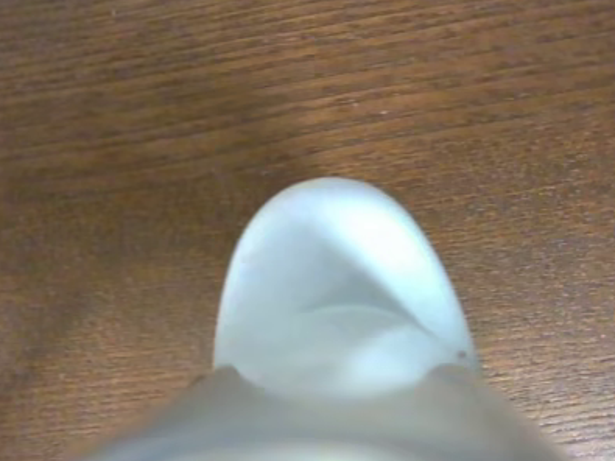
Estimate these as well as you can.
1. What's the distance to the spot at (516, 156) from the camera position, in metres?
0.149 m
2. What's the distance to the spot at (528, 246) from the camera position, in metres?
0.148 m
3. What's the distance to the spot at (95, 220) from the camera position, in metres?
0.160 m
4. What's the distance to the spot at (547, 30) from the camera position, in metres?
0.150 m
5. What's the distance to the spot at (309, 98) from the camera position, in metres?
0.155 m
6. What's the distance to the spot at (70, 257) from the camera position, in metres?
0.161 m
